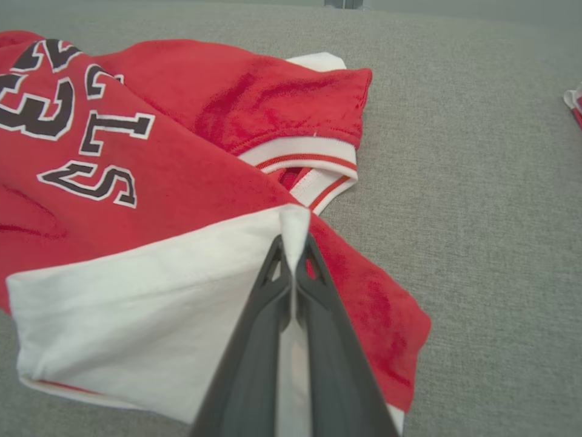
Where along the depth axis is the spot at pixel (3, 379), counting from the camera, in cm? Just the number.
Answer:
14.7
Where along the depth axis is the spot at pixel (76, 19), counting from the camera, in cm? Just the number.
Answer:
32.3
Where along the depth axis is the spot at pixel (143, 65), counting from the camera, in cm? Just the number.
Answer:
17.5
